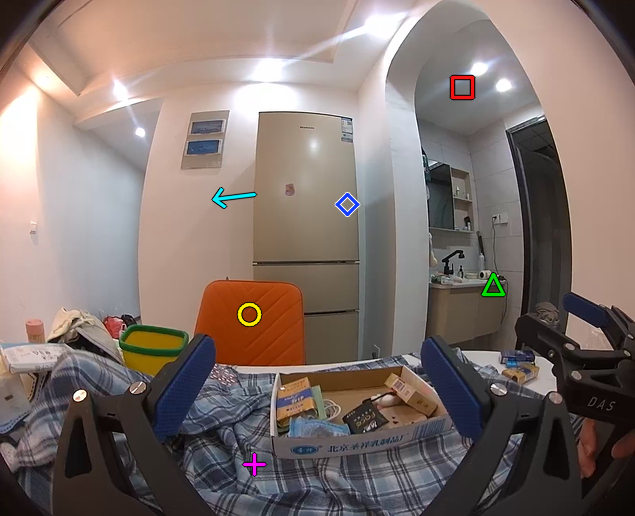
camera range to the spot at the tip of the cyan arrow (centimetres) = 157
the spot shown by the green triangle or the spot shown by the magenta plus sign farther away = spot shown by the green triangle
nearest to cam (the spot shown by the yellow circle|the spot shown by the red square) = spot shown by the yellow circle
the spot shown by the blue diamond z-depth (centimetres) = 121
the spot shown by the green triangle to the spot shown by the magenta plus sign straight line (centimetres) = 190
